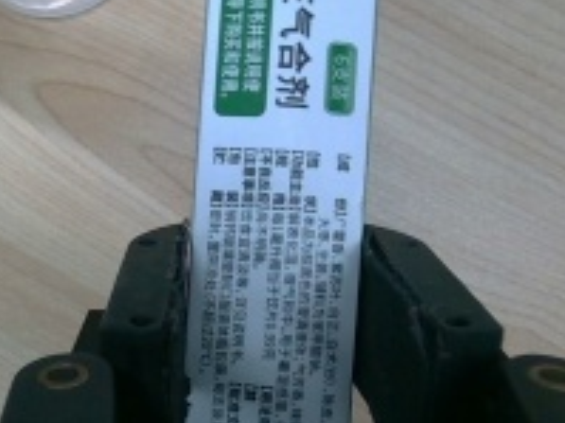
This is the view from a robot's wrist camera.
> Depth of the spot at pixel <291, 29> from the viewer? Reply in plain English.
Seen from the camera, the spot at pixel <291, 29> lies at a depth of 97 millimeters.
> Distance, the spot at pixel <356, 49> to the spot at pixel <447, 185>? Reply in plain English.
A string stretched from the spot at pixel <356, 49> to the spot at pixel <447, 185> would measure 110 millimeters.
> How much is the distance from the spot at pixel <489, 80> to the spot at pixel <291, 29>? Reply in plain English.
The spot at pixel <489, 80> and the spot at pixel <291, 29> sit about 123 millimeters from each other.
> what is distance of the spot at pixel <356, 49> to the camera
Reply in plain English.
In camera coordinates, the spot at pixel <356, 49> has a depth of 97 millimeters.
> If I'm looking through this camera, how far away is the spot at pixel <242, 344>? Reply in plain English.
The spot at pixel <242, 344> appears at a camera distance of 94 millimeters.
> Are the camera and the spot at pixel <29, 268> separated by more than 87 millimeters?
Yes
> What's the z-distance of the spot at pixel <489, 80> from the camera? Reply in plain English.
The distance between the lens and the spot at pixel <489, 80> is 202 millimeters.
